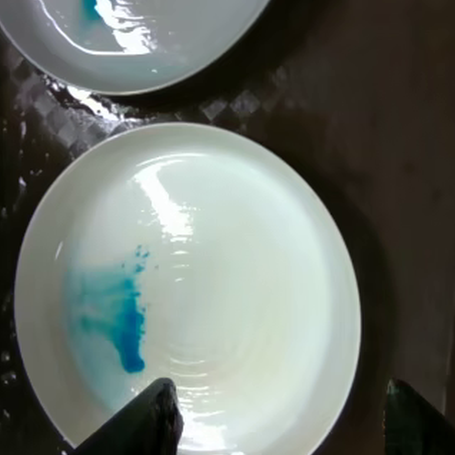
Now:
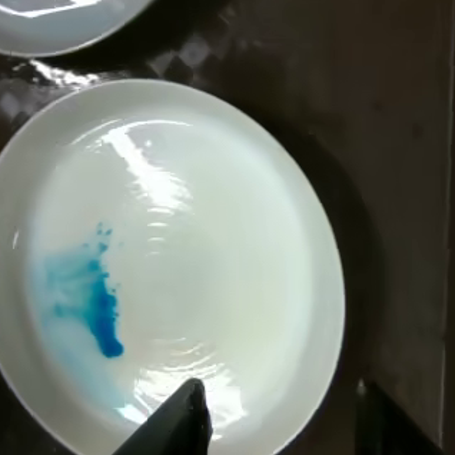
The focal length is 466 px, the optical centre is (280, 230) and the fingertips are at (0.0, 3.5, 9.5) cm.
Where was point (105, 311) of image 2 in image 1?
[132, 328]
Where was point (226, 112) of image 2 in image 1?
[270, 160]
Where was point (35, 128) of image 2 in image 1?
[95, 153]
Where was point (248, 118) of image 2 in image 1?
[289, 167]
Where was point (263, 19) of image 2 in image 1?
[310, 85]
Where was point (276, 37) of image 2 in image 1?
[320, 102]
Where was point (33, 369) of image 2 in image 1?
[57, 373]
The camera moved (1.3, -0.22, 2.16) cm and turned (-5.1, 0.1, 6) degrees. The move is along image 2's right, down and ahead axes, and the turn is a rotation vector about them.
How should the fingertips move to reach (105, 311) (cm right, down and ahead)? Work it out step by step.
Match in image 1: (132, 328)
Lens distortion: small
Corrected for the turn = (132, 328) rotated by (5.1, -0.1, -6) degrees = (142, 300)
Parallax in x = 142 - 105 = 37 px
Pixels from centre = 142 - 280 = -138 px
Depth = (focal length * move right - pixels from centre * move ahead) / parallax = (466 * 1.3 - (-138) * 2.16) / 37 = (605.8 - (-298.08)) / 37 = 903.88 / 37 = 24.4 cm
Right of the camera = (x - centre x) * depth / focal length = (105 - 280) * 24.4 / 466 = -9.2 cm
Down from the camera = (y - centre y) * depth / focal length = (311 - 230) * 24.4 / 466 = 4.2 cm
From the fingertips = (right, down, depth) - fingertips = (-9.2, 4.2, 24.4) - (0.0, 3.5, 9.5) = (-9.2, 0.7, 14.9) cm
Would closing now pinch that exact spot? no
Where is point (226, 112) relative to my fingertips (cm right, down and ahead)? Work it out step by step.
Match in image 1: (270, 160)
Lens distortion: small
Corrected for the turn = (270, 160) rotated by (5.1, -0.1, -6) degrees = (259, 118)
Parallax in x = 259 - 226 = 33 px
Pixels from centre = 259 - 280 = -21 px
Depth = (focal length * move right - pixels from centre * move ahead) / parallax = (466 * 1.3 - (-21) * 2.16) / 33 = (605.8 - (-45.36)) / 33 = 651.16 / 33 = 19.7 cm
Right of the camera = (x - centre x) * depth / focal length = (226 - 280) * 19.7 / 466 = -2.3 cm
Down from the camera = (y - centre y) * depth / focal length = (112 - 230) * 19.7 / 466 = -5.0 cm
From the fingertips = (right, down, depth) - fingertips = (-2.3, -5.0, 19.7) - (0.0, 3.5, 9.5) = (-2.3, -8.5, 10.2) cm
Would closing now pinch that exact spot? no
